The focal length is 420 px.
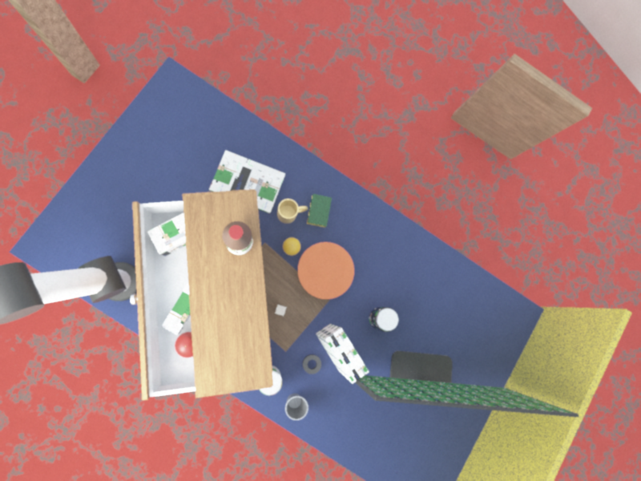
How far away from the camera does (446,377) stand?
4.834ft

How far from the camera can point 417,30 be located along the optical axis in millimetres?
2465

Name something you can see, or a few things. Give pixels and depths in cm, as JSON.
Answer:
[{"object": "sponge", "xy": [319, 210], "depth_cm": 147.3}, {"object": "cup", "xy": [296, 406], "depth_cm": 139.6}, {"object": "book", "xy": [247, 177], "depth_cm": 146.7}, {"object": "plate", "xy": [325, 270], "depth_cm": 147.1}]

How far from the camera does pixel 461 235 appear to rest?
232.9 centimetres

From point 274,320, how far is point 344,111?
4.472ft

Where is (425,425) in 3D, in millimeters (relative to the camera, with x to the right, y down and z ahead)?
(358, 632, 1450)

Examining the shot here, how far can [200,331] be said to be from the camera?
1044 mm

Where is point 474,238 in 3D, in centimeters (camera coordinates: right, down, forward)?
(85.1, -1.1, 233.7)

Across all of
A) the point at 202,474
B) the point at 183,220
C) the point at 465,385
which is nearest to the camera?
the point at 183,220

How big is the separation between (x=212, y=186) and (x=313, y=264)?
1.435ft

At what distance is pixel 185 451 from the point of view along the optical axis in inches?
78.36

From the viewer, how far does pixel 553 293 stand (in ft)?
7.733

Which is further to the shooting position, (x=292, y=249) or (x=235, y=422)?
(x=235, y=422)

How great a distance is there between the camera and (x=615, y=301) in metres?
2.404

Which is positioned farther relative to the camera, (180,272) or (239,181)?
(239,181)

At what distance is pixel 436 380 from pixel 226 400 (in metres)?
1.072

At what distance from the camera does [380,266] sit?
1.505 metres

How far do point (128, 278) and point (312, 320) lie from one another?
60.8 centimetres
